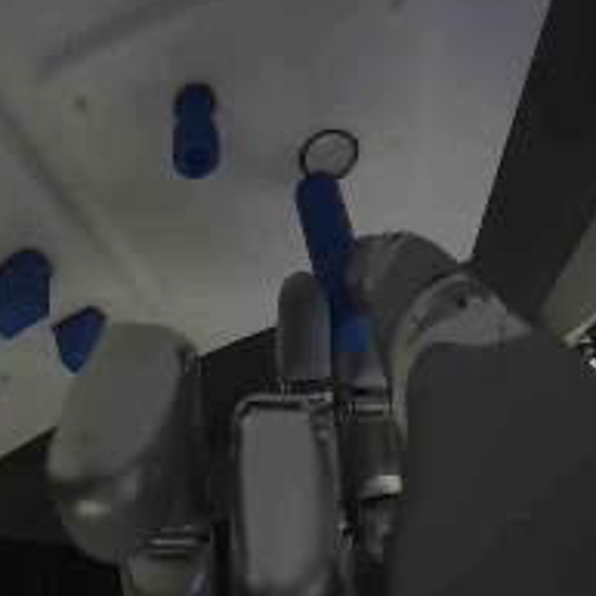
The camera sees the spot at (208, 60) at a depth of 11.5cm.
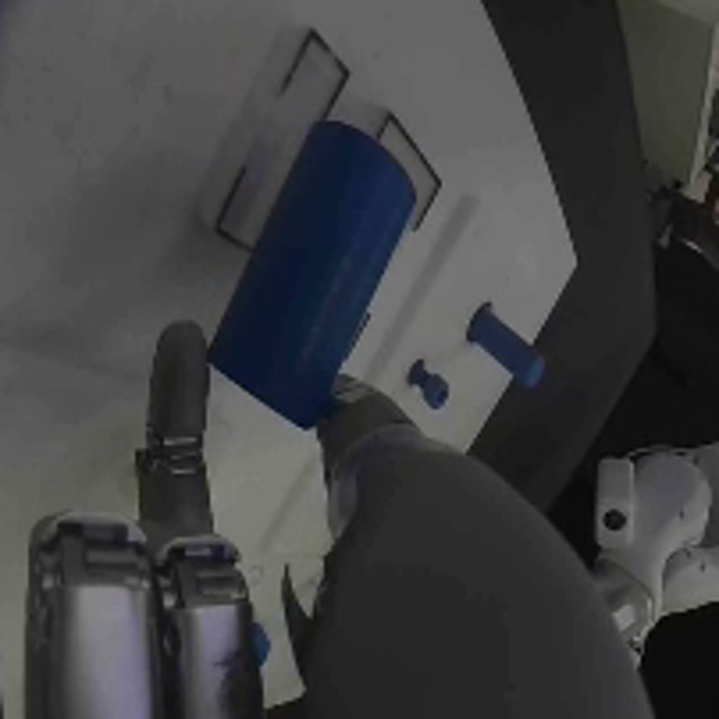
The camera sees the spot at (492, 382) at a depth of 31.9cm.
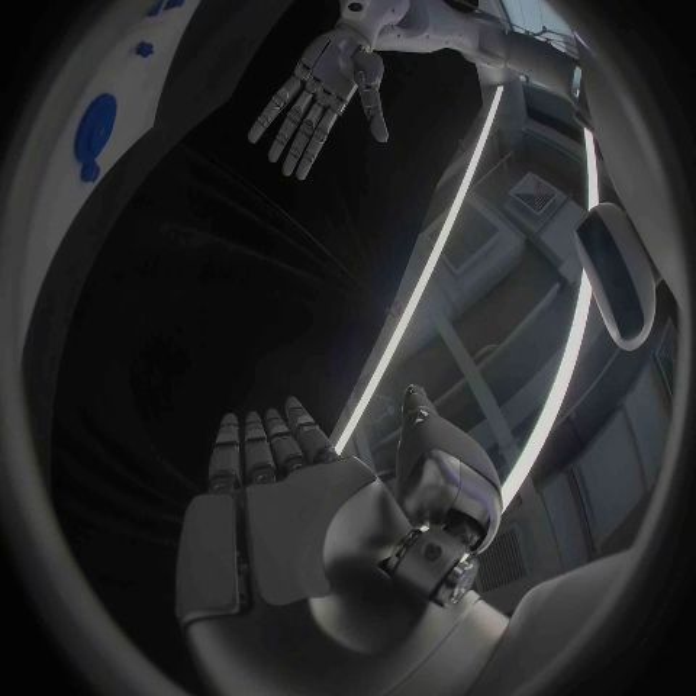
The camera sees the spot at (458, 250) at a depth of 182.2cm.
